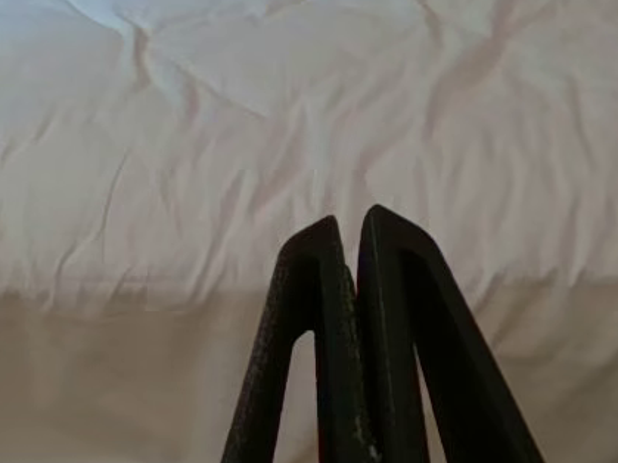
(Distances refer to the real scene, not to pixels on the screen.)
[request] Please estimate how far pixel (x=232, y=280) lies from pixel (x=401, y=129).
[reply] 0.183m
[request] Give me the range from the camera to pixel (x=587, y=227).
[reply] 0.665m
[request] Can you tell me which is farther away, pixel (x=232, y=280) or pixel (x=366, y=2)?
[reply] pixel (x=366, y=2)
[request] i need the depth for pixel (x=401, y=129)
[reply] 0.729m
[request] Tell me how far it is between pixel (x=124, y=92) and pixel (x=366, y=2).
[reply] 0.249m
[request] From the camera, how far is pixel (x=605, y=164)?
[reply] 0.700m
